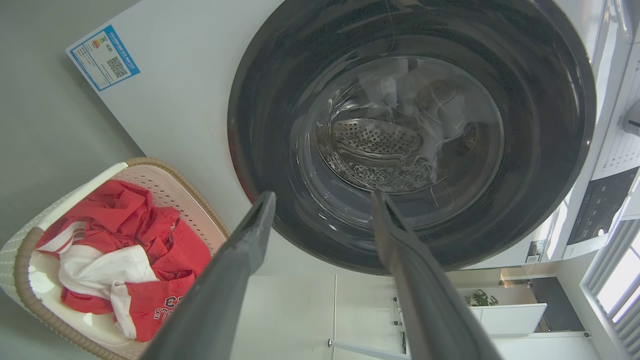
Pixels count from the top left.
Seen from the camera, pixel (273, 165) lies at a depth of 38.0 centimetres.
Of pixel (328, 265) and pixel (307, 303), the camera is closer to pixel (328, 265).
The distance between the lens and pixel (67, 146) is 36.9 centimetres.
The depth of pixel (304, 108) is 33.8 centimetres.
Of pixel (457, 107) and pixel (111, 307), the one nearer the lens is pixel (457, 107).
